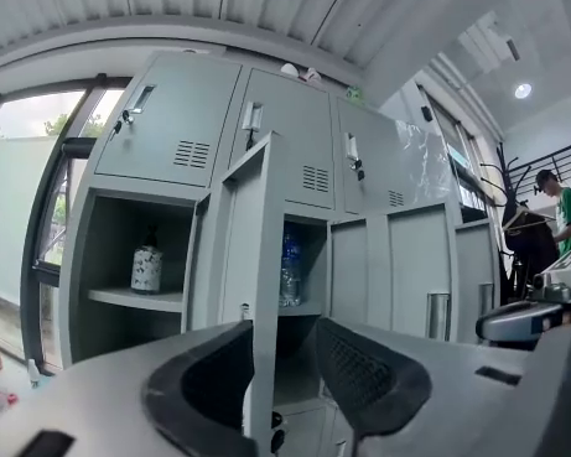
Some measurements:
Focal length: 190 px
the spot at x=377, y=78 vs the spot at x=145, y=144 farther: The spot at x=377, y=78.
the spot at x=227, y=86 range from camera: 17 inches.
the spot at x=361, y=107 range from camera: 23 inches.
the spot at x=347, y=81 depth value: 50 inches.
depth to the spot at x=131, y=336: 20 inches.
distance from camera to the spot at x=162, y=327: 22 inches.
